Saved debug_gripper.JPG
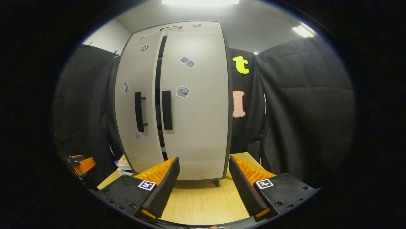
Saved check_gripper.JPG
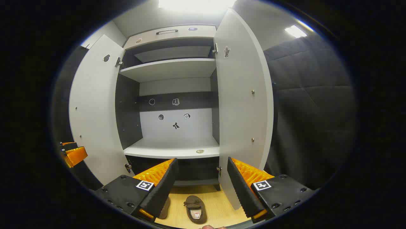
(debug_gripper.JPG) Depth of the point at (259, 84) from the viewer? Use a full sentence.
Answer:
Relative to the camera, the point at (259, 84) sits at a depth of 1.033 m.
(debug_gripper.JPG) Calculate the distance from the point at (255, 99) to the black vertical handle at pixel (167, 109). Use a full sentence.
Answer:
The point at (255, 99) and the black vertical handle at pixel (167, 109) are 1.077 m apart.
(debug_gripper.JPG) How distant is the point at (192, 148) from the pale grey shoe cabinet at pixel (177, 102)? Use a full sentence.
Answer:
The 3D distance between the pale grey shoe cabinet at pixel (177, 102) and the point at (192, 148) comes to 0.196 m.
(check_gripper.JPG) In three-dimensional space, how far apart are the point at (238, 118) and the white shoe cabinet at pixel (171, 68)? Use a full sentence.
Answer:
The white shoe cabinet at pixel (171, 68) lies at a distance from the point at (238, 118) of about 0.435 m.
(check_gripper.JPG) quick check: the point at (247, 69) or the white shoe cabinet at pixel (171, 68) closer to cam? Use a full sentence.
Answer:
Between the point at (247, 69) and the white shoe cabinet at pixel (171, 68), the lens is nearest to the point at (247, 69).
